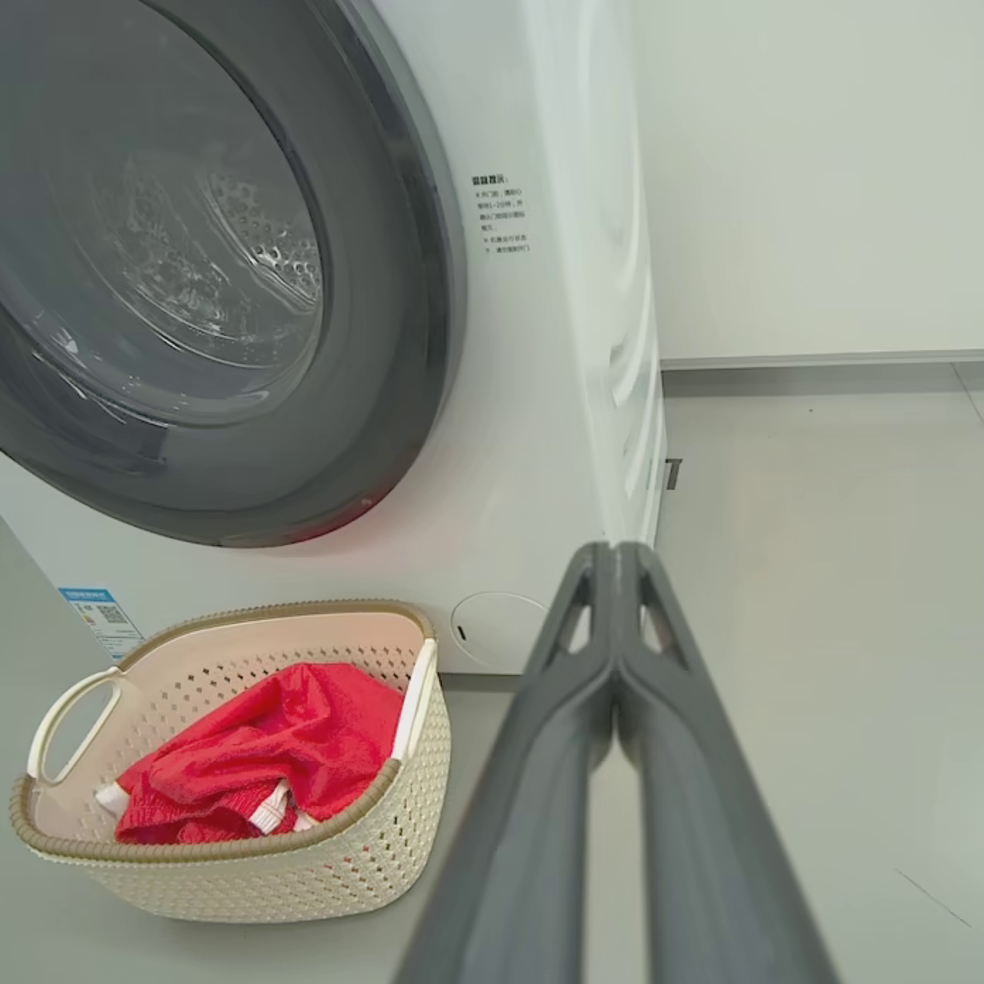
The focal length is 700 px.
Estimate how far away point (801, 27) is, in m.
0.75
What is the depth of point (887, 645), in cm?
59.9
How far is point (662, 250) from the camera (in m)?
0.92
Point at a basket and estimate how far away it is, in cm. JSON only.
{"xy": [333, 870], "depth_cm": 41.1}
